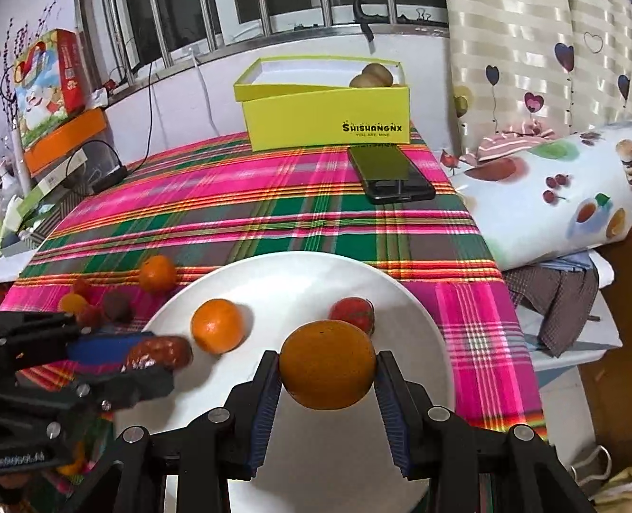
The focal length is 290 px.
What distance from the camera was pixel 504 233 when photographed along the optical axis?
1.041 ft

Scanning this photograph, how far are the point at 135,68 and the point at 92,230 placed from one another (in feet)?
1.854

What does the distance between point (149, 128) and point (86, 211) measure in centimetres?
33.3

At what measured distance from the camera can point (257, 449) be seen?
6.9cm

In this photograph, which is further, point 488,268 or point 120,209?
point 120,209

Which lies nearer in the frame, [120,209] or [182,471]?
[182,471]

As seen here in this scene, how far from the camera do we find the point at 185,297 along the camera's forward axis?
7.63 inches

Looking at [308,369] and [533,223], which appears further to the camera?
[533,223]

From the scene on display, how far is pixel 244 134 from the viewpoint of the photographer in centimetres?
60.5

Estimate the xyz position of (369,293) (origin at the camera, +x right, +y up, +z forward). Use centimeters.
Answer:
(3.3, -2.3, 18.0)

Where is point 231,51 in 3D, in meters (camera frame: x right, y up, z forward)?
(-0.202, 0.497, 0.551)

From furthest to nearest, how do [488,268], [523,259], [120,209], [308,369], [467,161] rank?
[467,161] → [120,209] → [523,259] → [488,268] → [308,369]

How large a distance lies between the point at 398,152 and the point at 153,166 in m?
0.535

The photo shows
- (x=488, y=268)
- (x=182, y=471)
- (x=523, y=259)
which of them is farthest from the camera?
(x=523, y=259)

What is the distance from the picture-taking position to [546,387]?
0.650 m

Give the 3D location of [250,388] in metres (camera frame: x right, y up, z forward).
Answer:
(-0.022, -0.044, 0.090)

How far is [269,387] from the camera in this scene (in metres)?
0.094

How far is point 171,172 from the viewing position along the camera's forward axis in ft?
1.666

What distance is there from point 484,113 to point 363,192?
42.4 centimetres

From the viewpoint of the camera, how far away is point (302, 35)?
1.701 ft

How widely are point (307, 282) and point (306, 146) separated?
33.1 cm

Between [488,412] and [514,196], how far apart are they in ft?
0.988

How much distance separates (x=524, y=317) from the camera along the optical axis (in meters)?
0.438
